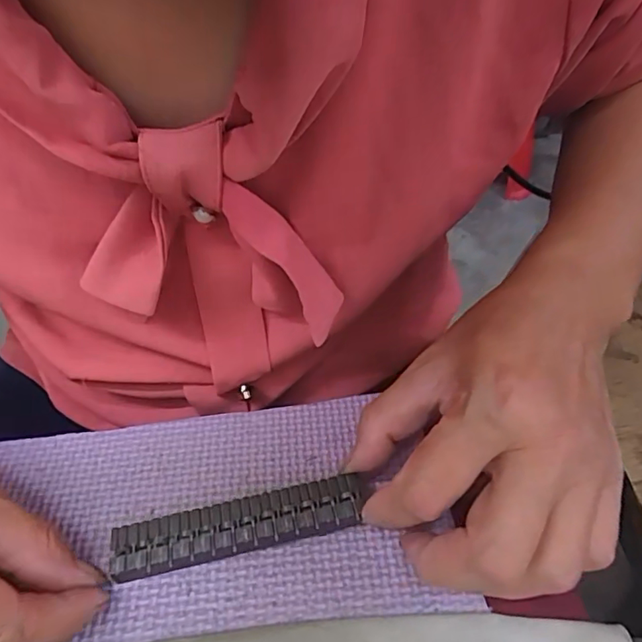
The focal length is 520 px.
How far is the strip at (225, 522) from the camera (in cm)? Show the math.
Opposite edges: (111, 557), (370, 495)
Physical size ≈ 10.4 cm
Size in the image = sqrt((370 - 111)^2 + (557 - 495)^2) = 266 px
Depth = focal length * physical size / size in the image = 520 * 10.4 / 266 = 20.3 cm
